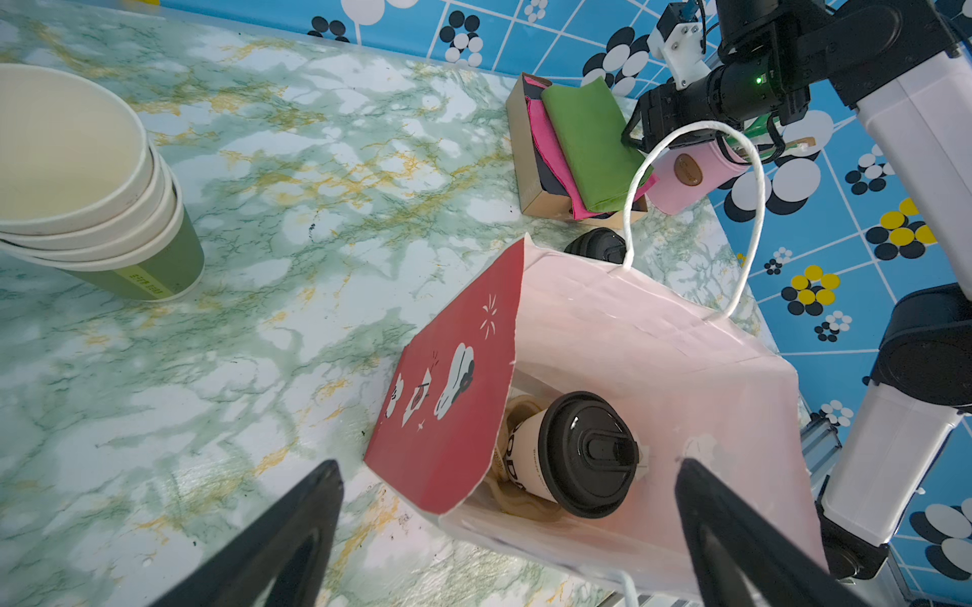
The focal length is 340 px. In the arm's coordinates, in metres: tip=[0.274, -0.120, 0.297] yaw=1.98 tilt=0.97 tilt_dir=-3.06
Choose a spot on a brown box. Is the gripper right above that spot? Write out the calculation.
Brown box: pixel (541, 203)
Where the gripper would land: (468, 472)
Error right in the image ≈ 0.171 m
Error up in the image ≈ 0.300 m
Image right, in the arm's axes = (cos(yaw), sin(yaw)) = (cos(1.98), sin(1.98)) = (-0.398, 0.917)
Image up, in the arm's axes = (-sin(yaw), cos(yaw)) = (-0.917, -0.398)
Move = error right × image right + error up × image up = 0.171 × (-0.398, 0.917) + 0.300 × (-0.917, -0.398) = (-0.343, 0.037) m
Goal = tip + move = (0.274, -0.120) + (-0.343, 0.037) = (-0.069, -0.083) m
Distance to move = √((-0.343)² + 0.037²) = 0.345 m
Lined up (within 0.02 m)? 0.345 ≥ 0.02, so no
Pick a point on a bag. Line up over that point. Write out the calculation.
Bag: pixel (558, 323)
Where the gripper would land: (468, 472)
Error right in the image ≈ 0.096 m
Error up in the image ≈ 0.087 m
Image right, in the arm's axes = (cos(yaw), sin(yaw)) = (cos(1.98), sin(1.98)) = (-0.398, 0.917)
Image up, in the arm's axes = (-sin(yaw), cos(yaw)) = (-0.917, -0.398)
Move = error right × image right + error up × image up = 0.096 × (-0.398, 0.917) + 0.087 × (-0.917, -0.398) = (-0.118, 0.053) m
Goal = tip + move = (0.274, -0.120) + (-0.118, 0.053) = (0.156, -0.067) m
Distance to move = √((-0.118)² + 0.053²) = 0.129 m
Already lined up (within 0.02 m)? 0.129 ≥ 0.02, so no
